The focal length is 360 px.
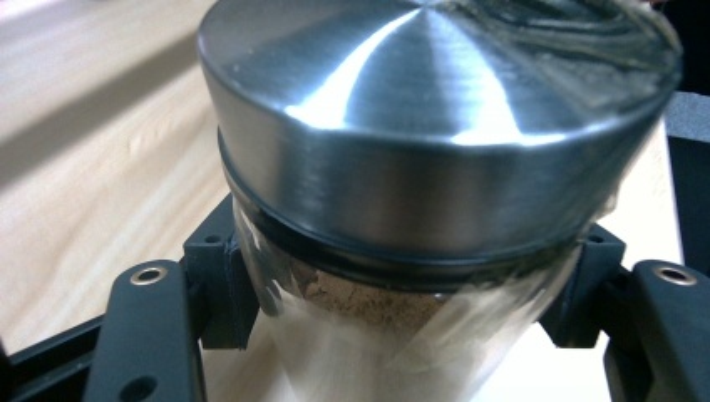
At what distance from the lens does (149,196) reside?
0.226 m

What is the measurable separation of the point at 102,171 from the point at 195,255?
209 millimetres

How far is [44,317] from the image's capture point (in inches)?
6.89

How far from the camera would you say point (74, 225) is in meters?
0.211

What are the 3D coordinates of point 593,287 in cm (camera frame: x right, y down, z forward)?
(5.3, 1.9, 8.1)

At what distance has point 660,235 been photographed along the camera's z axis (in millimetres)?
206

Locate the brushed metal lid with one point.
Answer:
[436, 108]

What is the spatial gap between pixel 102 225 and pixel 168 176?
0.047 metres

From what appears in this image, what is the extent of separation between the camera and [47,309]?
0.583 feet

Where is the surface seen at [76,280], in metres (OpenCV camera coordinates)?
(-0.146, 0.041, 0.189)

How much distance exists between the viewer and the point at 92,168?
0.241 m

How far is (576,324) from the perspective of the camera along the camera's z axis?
0.084 m

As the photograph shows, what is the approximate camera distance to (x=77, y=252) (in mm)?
199
